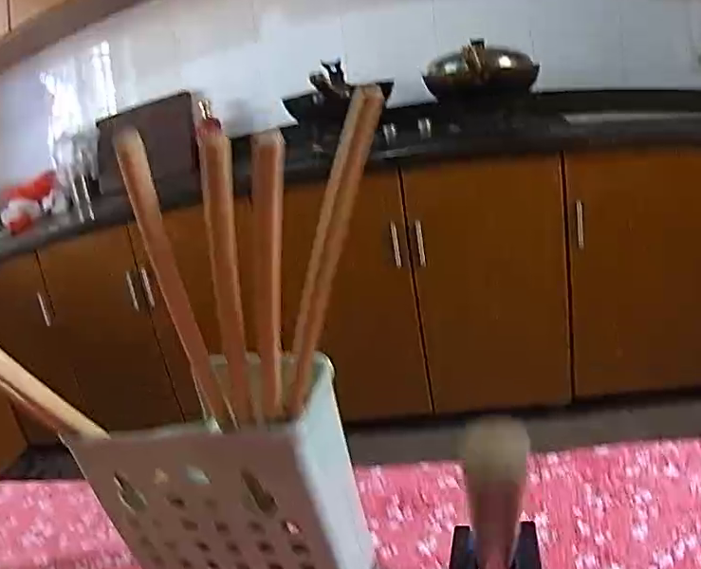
Determine the distance from the spot at (x=203, y=56) to the perforated chopstick holder seen at (x=241, y=530). Round it. Reply in plain English. The vector from the spot at (x=203, y=56) to the perforated chopstick holder seen at (x=241, y=530) has a length of 7 ft.
Depth estimate for the spot at (x=203, y=56), please. Round it. Reply in plain English. The camera is separated from the spot at (x=203, y=56) by 6 ft.
dist the spot at (x=303, y=235) to the spot at (x=263, y=500)? Round it. Reply in plain English. The direct distance between the spot at (x=303, y=235) and the spot at (x=263, y=500) works out to 4 ft.
The spot at (x=303, y=235) — depth? Round it. Reply in plain English. Seen from the camera, the spot at (x=303, y=235) lies at a depth of 5 ft.
Find out if the spot at (x=146, y=1) is farther than 13 ft from the camera no
From the camera, how far is the spot at (x=356, y=281)? Round it. Reply in plain English. The distance from the camera to the spot at (x=356, y=281) is 5 ft.
